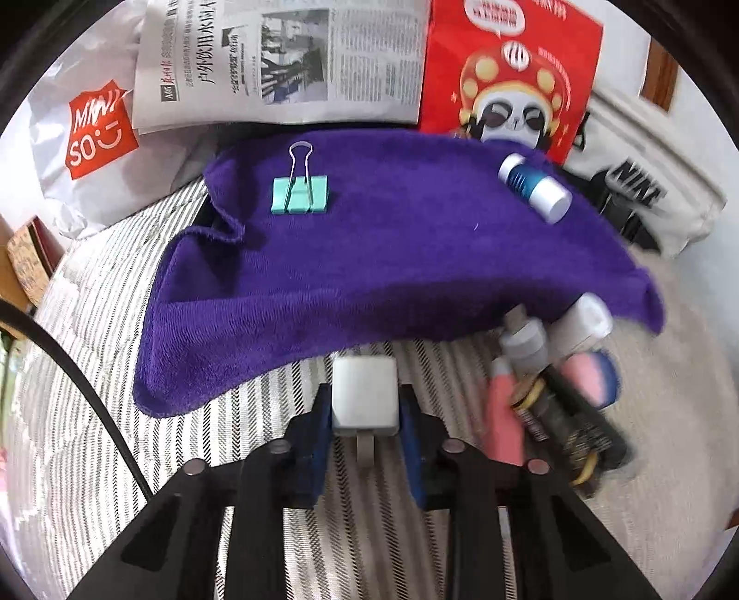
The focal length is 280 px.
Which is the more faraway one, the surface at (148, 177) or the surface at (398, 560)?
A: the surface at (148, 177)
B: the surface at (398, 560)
A
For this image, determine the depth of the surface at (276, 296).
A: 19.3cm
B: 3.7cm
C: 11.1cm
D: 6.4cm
C
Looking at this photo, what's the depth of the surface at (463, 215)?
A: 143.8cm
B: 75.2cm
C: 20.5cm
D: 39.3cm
C
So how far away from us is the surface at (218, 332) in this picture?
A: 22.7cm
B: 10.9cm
B
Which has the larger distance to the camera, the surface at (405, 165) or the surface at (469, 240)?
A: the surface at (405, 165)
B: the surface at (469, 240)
A
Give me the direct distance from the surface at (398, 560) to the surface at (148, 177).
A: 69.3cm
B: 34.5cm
B
